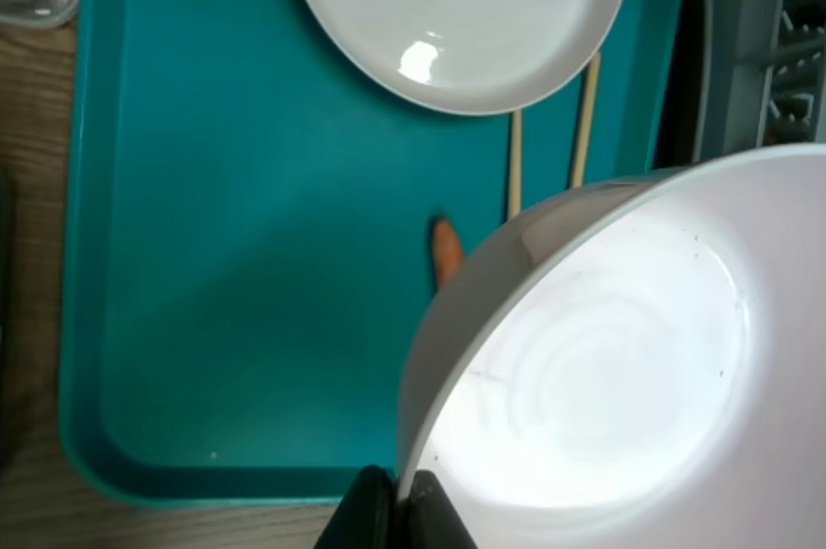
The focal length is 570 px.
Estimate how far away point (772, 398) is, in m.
0.13
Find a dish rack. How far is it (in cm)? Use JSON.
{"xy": [807, 82], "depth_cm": 26.7}
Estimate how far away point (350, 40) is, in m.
0.27
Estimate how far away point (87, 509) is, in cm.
28.4
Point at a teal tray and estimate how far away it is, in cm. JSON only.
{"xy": [263, 178], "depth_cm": 28.1}
